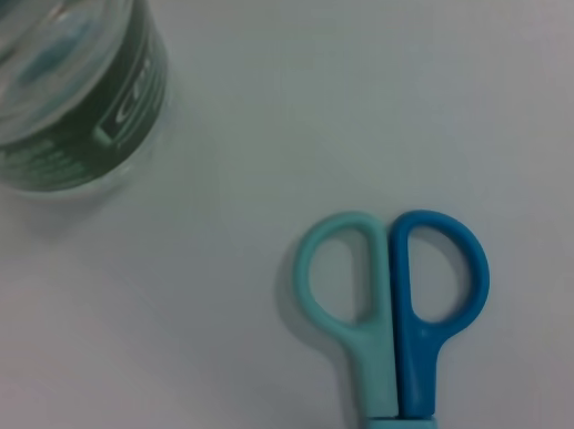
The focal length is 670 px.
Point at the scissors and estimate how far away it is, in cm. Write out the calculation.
Pixel: (393, 348)
Opposite edges: (312, 322), (471, 322)
Size in pixels = 471 − 312 = 159 px
Real size ≈ 4.3 cm
Depth = focal length × real size / size in pixels = 670 × 4.3 / 159 = 18.1 cm
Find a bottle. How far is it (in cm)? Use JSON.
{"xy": [28, 63], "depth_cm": 10.4}
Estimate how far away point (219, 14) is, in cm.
20.6
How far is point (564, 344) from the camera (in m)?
0.19
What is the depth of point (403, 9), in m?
0.21
